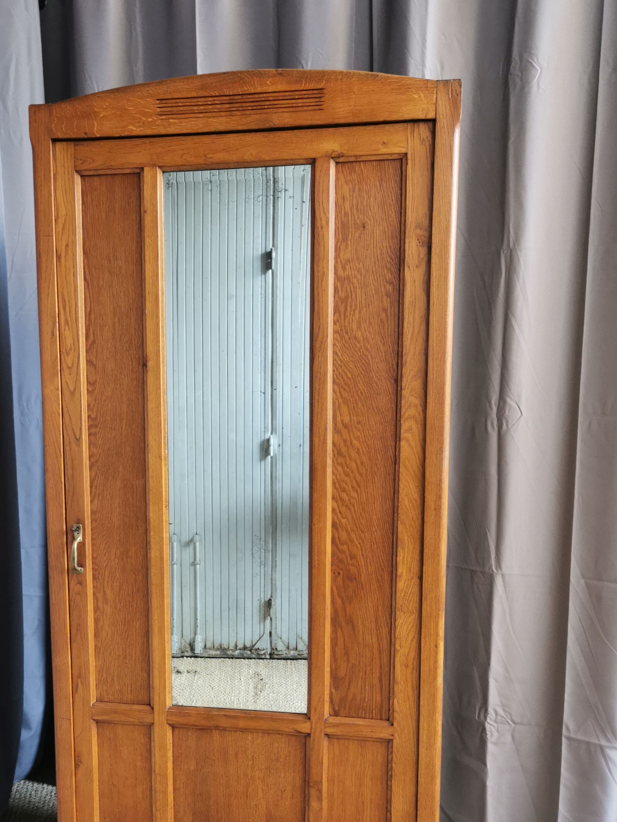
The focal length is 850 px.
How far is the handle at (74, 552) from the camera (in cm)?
190.8
